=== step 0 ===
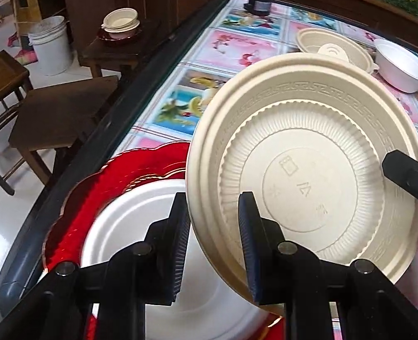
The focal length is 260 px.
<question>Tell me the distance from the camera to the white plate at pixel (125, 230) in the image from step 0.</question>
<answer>Close to 6.9 in.</answer>
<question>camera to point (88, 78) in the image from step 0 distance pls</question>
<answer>60.4 in, roughly.</answer>
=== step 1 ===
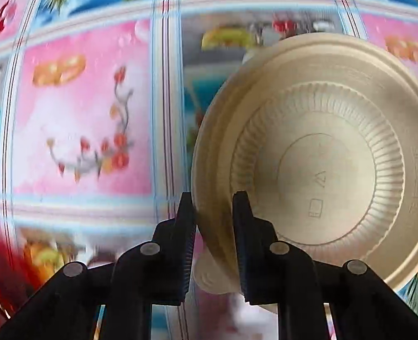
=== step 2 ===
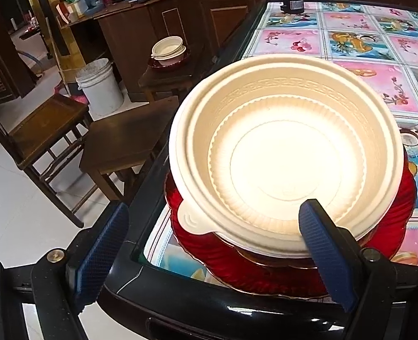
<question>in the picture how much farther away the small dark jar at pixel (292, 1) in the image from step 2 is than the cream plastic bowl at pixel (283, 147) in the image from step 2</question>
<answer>13.8 in behind.</answer>
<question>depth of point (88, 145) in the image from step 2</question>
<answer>The camera is 32.6 in from point (88, 145) in the image from step 2.</answer>
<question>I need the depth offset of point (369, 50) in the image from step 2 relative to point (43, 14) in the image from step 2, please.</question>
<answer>My estimate is -45.7 in.</answer>
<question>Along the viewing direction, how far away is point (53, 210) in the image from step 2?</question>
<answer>That's 51.0 in.</answer>
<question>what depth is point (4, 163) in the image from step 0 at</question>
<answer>Maybe 42.9 in.</answer>
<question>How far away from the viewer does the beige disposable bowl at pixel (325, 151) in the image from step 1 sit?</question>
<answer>The beige disposable bowl at pixel (325, 151) in the image from step 1 sits about 5.4 in away.</answer>
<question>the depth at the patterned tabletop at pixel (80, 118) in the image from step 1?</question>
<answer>It's 6.3 in away.</answer>
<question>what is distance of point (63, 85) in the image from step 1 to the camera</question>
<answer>Depth: 6.4 in.</answer>
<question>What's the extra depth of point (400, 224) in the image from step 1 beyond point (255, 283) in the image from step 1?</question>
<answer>By about 1.9 in.</answer>
